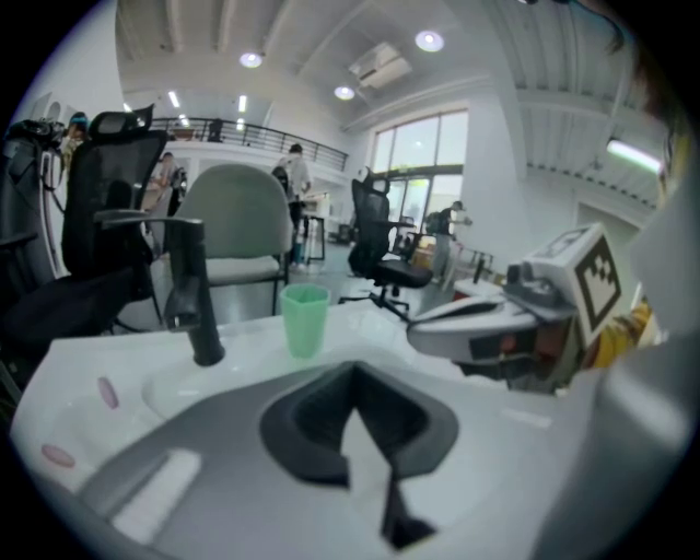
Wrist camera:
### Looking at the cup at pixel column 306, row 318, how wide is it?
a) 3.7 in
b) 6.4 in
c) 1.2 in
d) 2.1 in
d

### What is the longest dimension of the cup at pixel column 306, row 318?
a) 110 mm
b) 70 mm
a

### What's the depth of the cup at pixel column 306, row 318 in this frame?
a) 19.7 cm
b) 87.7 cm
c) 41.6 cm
a

